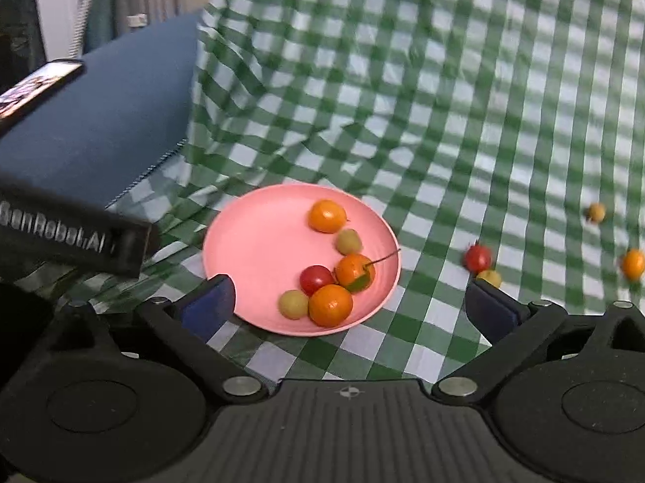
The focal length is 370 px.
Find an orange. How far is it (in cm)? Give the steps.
Pixel: (331, 302)
Edges: (314, 321), (346, 289)
Span in pixels = √((346 - 314)² + (321 - 289)²) = 45 px
True span ≈ 3.9 cm
Depth = focal length · true span / span in pixels = 370 · 3.9 / 45 = 32.1 cm
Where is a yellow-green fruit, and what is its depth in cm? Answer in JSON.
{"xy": [293, 304], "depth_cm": 31.4}
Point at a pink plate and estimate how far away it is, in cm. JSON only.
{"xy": [260, 240], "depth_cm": 38.7}
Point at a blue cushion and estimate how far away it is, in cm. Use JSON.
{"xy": [116, 118], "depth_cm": 34.1}
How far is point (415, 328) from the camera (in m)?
0.329
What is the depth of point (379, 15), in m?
0.588
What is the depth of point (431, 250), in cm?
41.4
